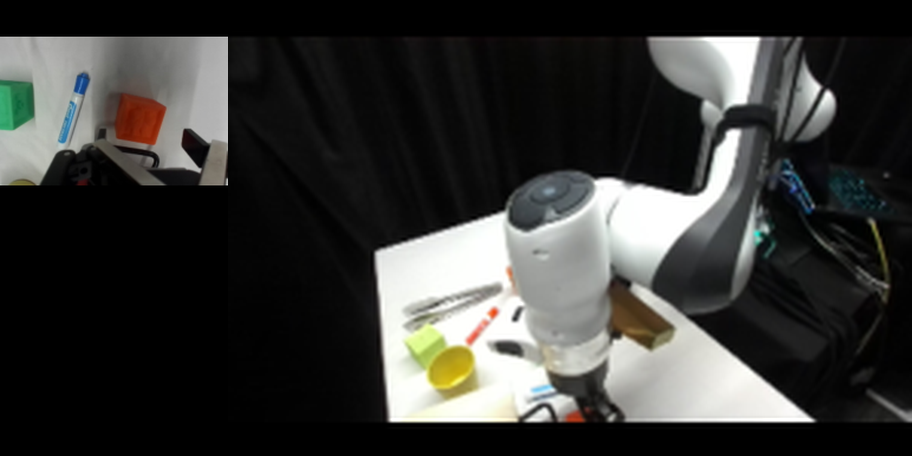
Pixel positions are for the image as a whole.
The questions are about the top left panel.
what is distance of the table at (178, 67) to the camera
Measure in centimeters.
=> roughly 21.4 cm
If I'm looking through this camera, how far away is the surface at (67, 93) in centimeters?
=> roughly 21.9 cm
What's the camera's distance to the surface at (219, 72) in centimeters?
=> roughly 21.8 cm
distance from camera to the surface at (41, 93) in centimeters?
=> roughly 21.8 cm
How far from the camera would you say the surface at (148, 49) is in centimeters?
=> roughly 20.6 cm
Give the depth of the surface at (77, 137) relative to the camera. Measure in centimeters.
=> roughly 23.8 cm
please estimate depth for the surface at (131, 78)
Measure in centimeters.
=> roughly 21.6 cm
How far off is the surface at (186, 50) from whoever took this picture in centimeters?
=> roughly 20.8 cm
